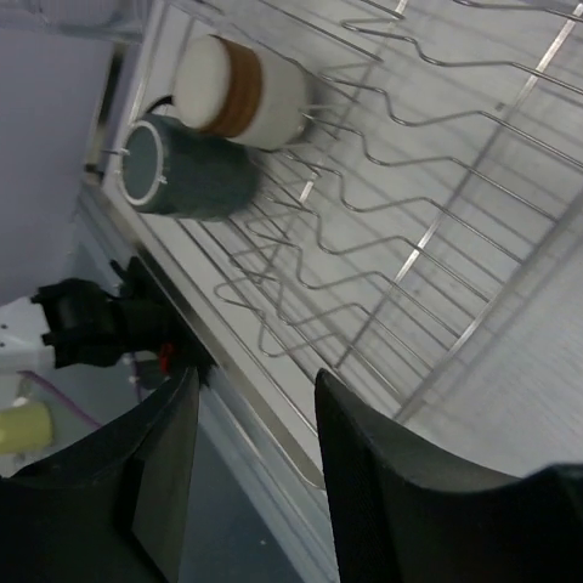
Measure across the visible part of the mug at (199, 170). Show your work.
Actual size ≈ 12.6 cm
Opposite edges: (121, 159), (260, 179)
Apparent size = √((260 - 121)² + (179 - 159)²) = 140 px
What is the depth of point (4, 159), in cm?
65.3
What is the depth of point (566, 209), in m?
0.275
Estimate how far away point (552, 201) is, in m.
0.281
